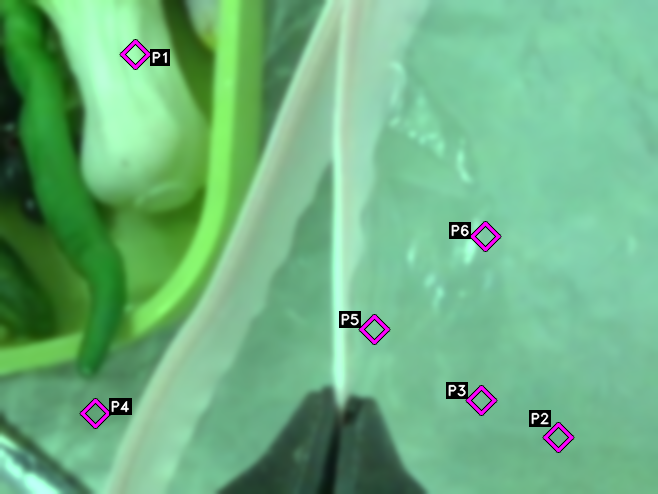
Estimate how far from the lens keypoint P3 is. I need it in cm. 34 centimetres.
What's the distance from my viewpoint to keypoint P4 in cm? 40 centimetres.
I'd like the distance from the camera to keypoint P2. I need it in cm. 33 centimetres.
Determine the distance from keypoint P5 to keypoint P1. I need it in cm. 15 centimetres.
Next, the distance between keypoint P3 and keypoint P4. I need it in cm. 18 centimetres.
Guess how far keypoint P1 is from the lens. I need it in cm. 37 centimetres.
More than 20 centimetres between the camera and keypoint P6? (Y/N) Y.
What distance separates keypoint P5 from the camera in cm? 35 centimetres.
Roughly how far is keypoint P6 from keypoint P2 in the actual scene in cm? 9 centimetres.
